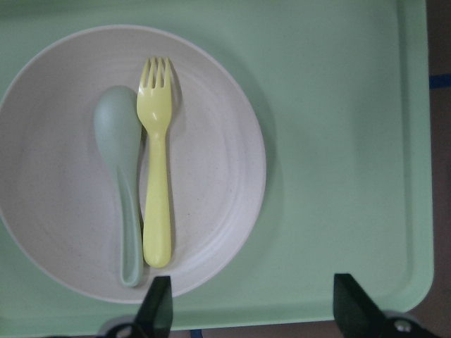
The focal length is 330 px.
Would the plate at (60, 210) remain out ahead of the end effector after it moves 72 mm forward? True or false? true
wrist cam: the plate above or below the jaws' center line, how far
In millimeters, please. up by 15 mm
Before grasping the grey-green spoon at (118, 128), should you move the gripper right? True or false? false
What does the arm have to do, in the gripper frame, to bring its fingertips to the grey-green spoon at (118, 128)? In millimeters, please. left by 94 mm, up by 80 mm, forward by 91 mm
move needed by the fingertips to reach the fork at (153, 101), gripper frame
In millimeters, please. left by 65 mm, up by 99 mm, forward by 84 mm
